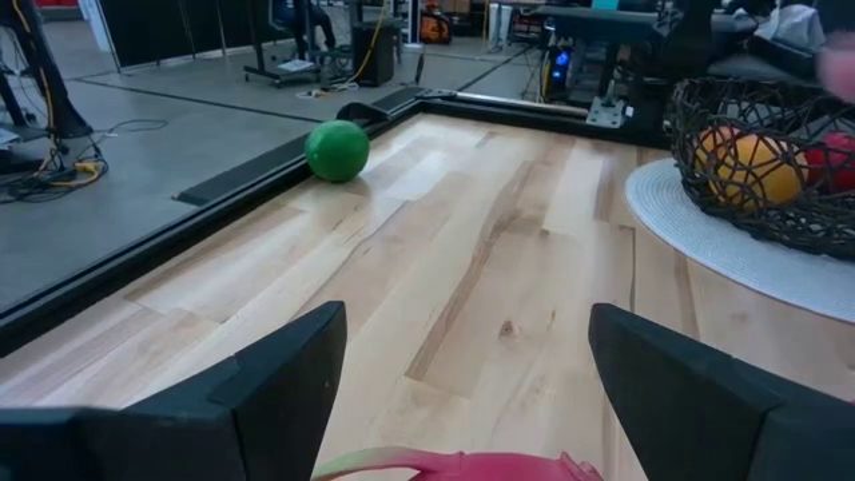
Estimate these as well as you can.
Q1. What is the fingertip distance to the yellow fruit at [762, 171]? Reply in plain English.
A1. Around 17.0 in to the yellow fruit at [762, 171].

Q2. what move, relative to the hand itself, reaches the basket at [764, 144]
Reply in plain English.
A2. Looks like 11.7 in right, 0.3 in up and 12.2 in forward.

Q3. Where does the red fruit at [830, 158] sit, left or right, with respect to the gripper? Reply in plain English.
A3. Confirmed: right.

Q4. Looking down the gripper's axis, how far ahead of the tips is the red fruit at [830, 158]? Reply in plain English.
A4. Roughly 11.0 in.

